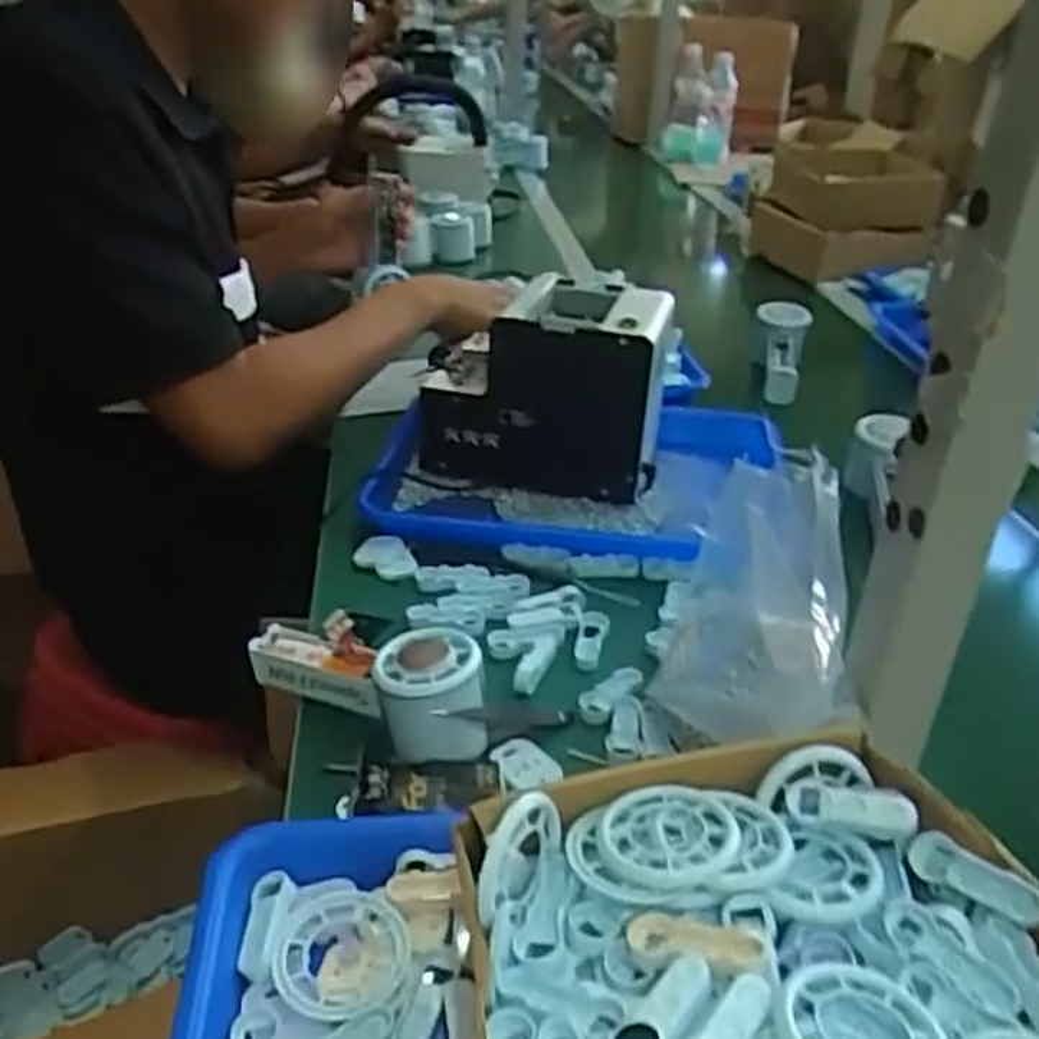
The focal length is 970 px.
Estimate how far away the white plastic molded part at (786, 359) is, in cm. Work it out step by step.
Opposite edges: (779, 300), (789, 405)
True span ≈ 11.0 cm
Span in the image = √((789 - 779)² + (405 - 300)²) = 105 px
Distance = focal length · true span / span in the image = 970 · 11.0 / 105 = 101.6 cm
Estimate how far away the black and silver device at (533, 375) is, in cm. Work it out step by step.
Opposite edges: (420, 387), (659, 423)
True span ≈ 19.7 cm
Span in the image = √((659 - 420)² + (423 - 387)²) = 242 px
Distance = focal length · true span / span in the image = 970 · 19.7 / 242 = 79.0 cm
